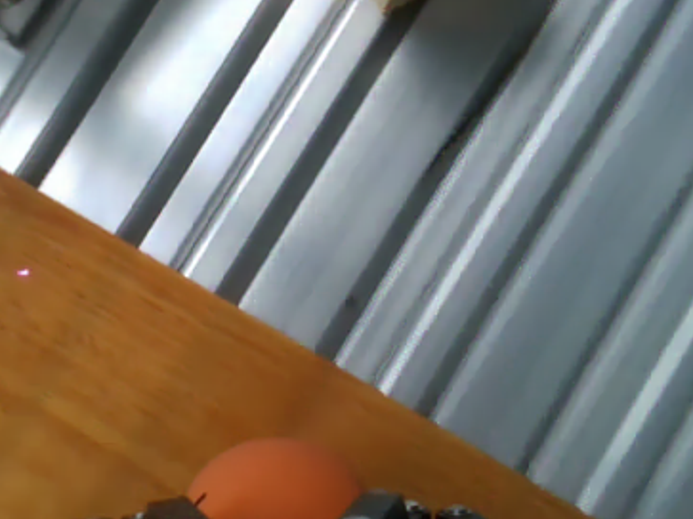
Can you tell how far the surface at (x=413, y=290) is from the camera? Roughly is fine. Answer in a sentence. The surface at (x=413, y=290) lies at roughly 30 cm from the camera.
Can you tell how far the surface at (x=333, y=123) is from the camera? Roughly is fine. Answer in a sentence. The surface at (x=333, y=123) lies at roughly 30 cm from the camera.
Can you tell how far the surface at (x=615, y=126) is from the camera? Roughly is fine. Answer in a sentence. The surface at (x=615, y=126) lies at roughly 31 cm from the camera.
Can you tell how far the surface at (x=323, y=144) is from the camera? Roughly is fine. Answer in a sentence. The surface at (x=323, y=144) lies at roughly 30 cm from the camera.
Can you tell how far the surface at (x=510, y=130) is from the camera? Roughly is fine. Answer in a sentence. The surface at (x=510, y=130) lies at roughly 31 cm from the camera.
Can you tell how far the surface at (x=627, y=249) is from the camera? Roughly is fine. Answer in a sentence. The surface at (x=627, y=249) lies at roughly 31 cm from the camera.
